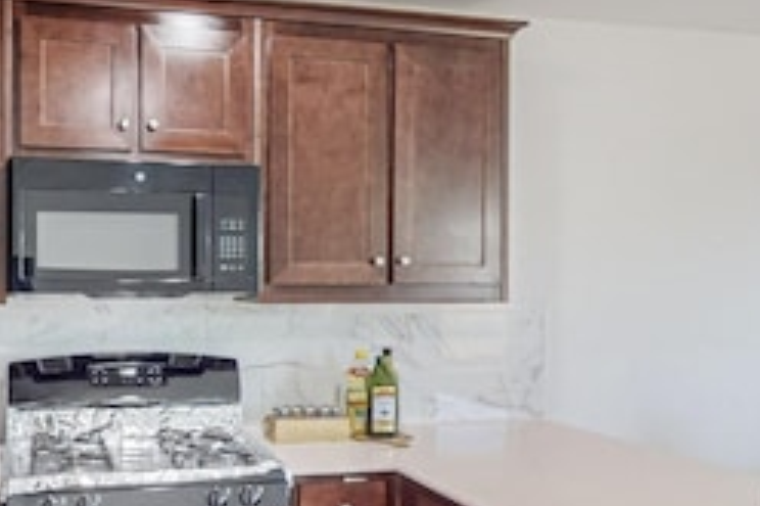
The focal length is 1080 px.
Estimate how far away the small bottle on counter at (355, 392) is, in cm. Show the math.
Edge pixels: (358, 346), (353, 438)
Real size ≈ 29.0 cm
Apparent size = √((358 − 353)² + (438 − 346)²) = 92 px
Depth = focal length × real size / apparent size = 1080 × 29.0 / 92 = 340.4 cm
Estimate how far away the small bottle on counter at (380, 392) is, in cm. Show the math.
Edge pixels: (382, 347), (382, 437)
Real size ≈ 27.8 cm
Apparent size = 437 − 347 = 90 px
Depth = focal length × real size / apparent size = 1080 × 27.8 / 90 = 333.6 cm
